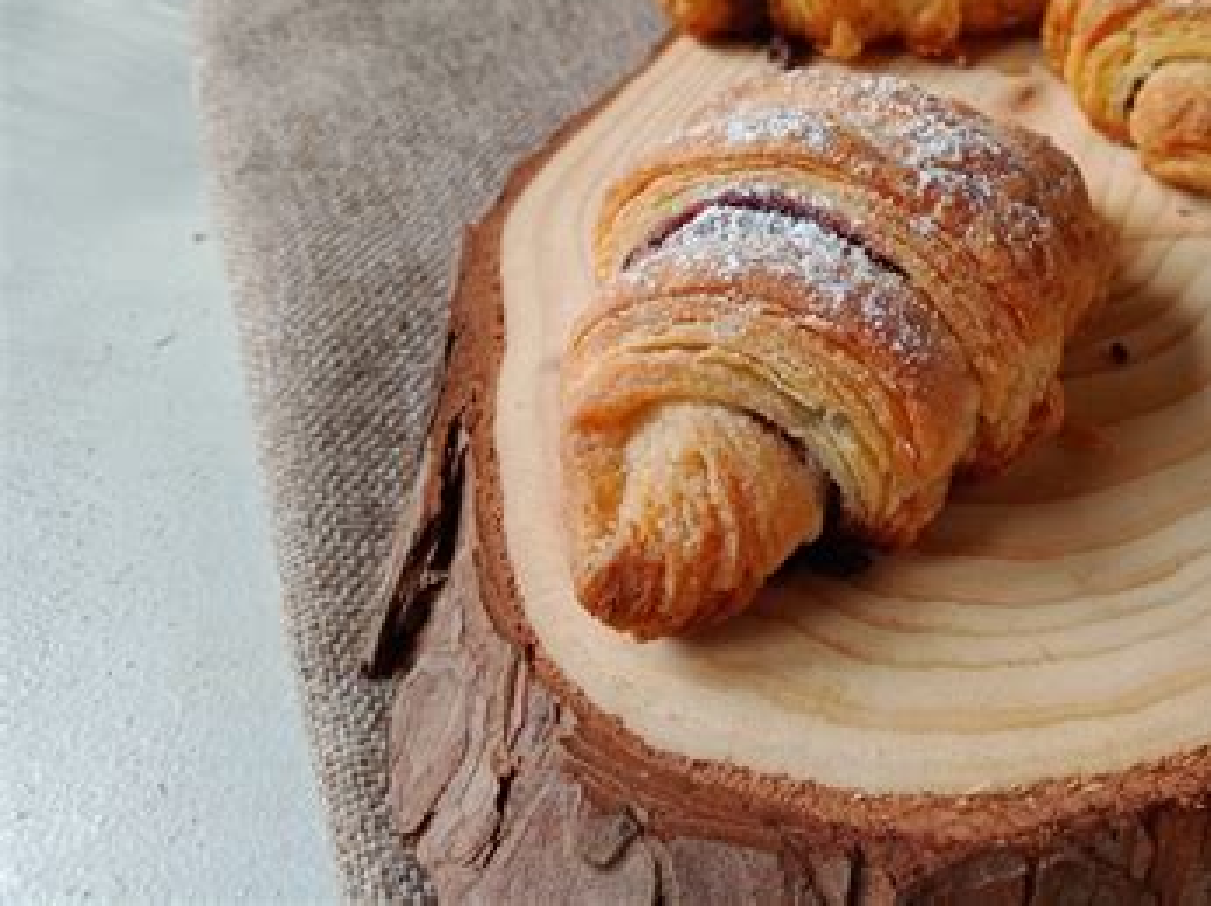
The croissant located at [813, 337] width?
Approx. 6.4 cm

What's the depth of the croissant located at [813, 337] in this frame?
Approx. 43.6 cm

